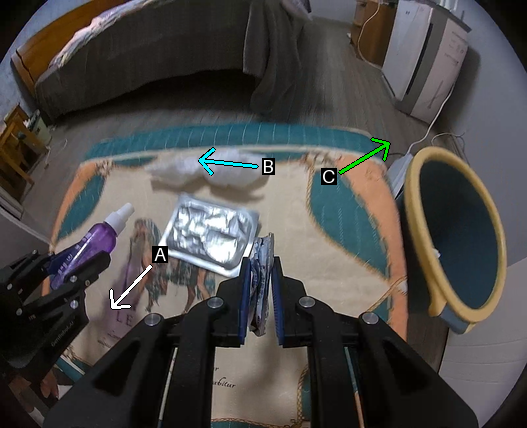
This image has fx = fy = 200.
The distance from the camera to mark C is 0.571 metres.
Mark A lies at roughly 0.168 metres from the camera.
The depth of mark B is 0.215 metres.
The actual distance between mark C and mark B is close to 0.650 metres.
